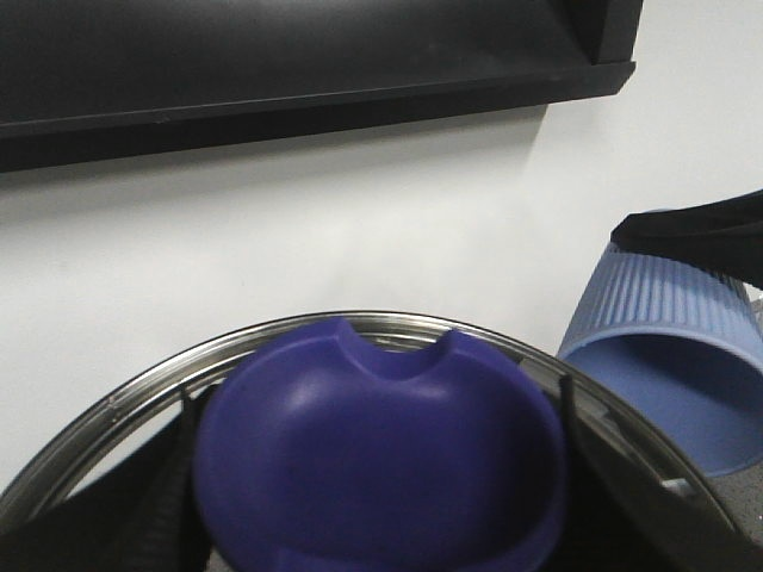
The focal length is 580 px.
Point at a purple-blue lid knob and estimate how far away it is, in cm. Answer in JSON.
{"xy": [353, 455], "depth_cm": 8.8}
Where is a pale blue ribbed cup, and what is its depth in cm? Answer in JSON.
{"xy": [663, 330], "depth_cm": 21.8}
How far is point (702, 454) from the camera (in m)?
0.254
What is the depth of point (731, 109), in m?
0.596
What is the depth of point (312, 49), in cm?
33.3
